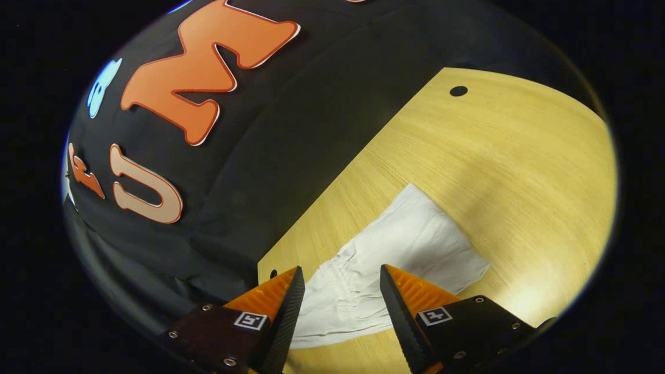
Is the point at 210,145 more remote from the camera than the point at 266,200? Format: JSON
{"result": false}
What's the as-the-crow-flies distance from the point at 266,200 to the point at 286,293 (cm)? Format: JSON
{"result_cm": 45.9}
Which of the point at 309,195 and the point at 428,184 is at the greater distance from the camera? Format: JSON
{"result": "point at 309,195"}
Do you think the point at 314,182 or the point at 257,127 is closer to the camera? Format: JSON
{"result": "point at 257,127"}
